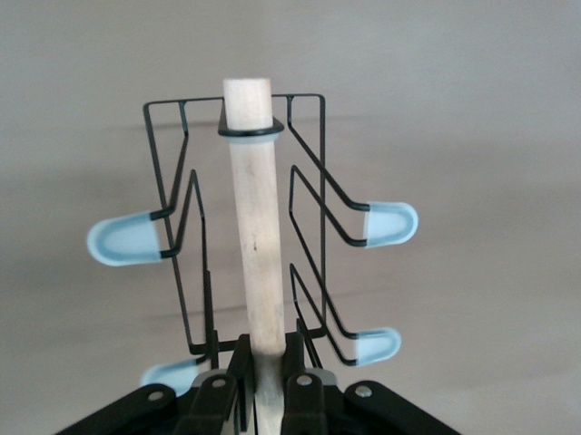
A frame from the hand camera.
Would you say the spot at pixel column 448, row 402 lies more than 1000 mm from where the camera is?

nope

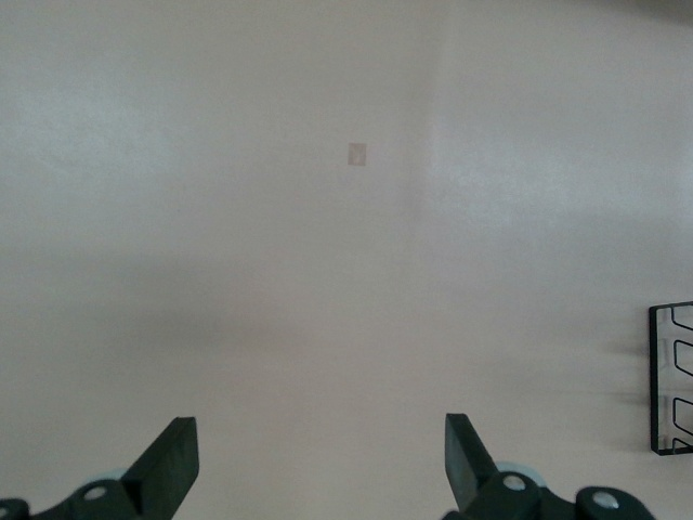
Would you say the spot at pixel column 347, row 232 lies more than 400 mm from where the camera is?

yep

